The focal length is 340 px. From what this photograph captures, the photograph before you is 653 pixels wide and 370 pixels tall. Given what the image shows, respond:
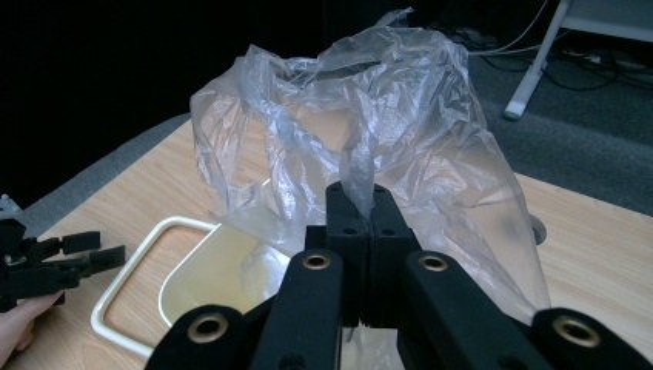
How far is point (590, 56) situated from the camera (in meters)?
1.639

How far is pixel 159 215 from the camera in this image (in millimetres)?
467

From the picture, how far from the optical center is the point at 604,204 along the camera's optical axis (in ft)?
1.343

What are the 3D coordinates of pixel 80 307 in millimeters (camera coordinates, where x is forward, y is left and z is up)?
(388, 286, -144)

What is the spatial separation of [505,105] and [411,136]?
1582 millimetres

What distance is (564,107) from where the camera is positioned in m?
1.447

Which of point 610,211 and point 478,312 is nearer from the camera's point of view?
point 478,312

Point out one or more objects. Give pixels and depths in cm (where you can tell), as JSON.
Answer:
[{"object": "bag", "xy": [416, 116]}, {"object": "bin", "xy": [193, 278], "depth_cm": 26.2}]

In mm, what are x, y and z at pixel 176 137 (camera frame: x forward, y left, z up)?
(571, 256, 80)

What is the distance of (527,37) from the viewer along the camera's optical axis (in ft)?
5.463

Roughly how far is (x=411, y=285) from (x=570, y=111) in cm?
173.9

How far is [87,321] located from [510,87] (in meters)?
1.761

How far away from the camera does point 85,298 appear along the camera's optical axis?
39.5cm

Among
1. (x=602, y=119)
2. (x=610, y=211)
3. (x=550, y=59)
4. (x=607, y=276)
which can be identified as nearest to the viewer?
(x=607, y=276)

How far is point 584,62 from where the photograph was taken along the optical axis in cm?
163.7

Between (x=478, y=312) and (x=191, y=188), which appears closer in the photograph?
(x=478, y=312)

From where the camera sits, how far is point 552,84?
61.27 inches

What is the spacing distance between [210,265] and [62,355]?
0.766 ft
